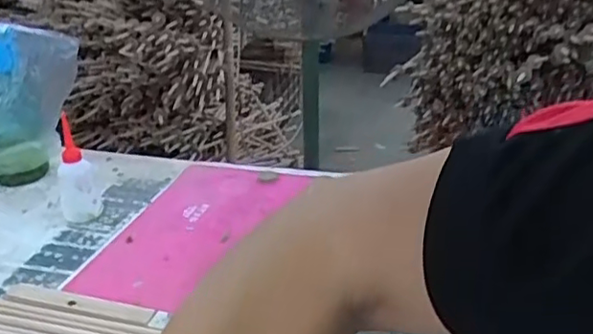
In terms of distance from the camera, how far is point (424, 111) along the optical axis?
1681 millimetres

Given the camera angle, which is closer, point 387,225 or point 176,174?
point 387,225

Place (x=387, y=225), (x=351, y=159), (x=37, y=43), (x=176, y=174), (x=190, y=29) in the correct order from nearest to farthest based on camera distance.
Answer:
(x=387, y=225), (x=37, y=43), (x=176, y=174), (x=190, y=29), (x=351, y=159)

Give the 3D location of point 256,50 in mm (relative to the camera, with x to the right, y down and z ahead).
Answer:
(-149, -433, 2303)

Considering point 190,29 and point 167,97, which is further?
point 190,29

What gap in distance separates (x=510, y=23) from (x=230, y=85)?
0.773 m

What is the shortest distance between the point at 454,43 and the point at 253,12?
2.890 ft

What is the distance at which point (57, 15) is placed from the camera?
1.577m

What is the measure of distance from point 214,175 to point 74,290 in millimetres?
365

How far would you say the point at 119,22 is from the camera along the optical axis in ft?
5.066

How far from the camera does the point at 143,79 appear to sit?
1565 millimetres

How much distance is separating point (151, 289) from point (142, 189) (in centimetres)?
31.0

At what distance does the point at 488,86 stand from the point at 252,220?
2.782 ft

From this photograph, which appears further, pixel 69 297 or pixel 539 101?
pixel 539 101

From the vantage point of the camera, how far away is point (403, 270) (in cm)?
27.1

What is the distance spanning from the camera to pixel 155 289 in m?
0.801

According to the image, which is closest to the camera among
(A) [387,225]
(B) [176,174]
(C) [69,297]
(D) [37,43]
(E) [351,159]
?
(A) [387,225]

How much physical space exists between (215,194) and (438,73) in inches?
31.66

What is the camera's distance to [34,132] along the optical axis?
1081 mm

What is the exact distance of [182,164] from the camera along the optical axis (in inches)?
45.36

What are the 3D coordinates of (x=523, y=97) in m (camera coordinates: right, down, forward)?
(0.567, -0.175, 1.579)

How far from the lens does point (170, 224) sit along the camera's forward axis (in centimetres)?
97.9

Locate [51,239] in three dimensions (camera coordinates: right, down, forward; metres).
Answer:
(-0.371, 0.110, 0.937)
